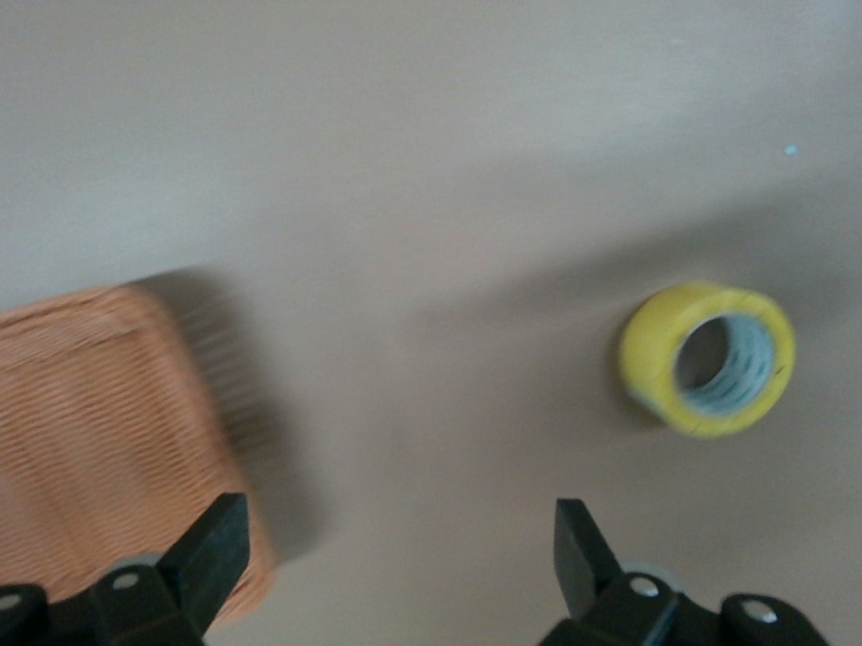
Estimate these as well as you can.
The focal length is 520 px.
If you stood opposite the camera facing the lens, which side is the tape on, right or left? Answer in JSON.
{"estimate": "left"}
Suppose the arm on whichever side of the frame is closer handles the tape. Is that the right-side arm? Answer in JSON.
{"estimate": "yes"}
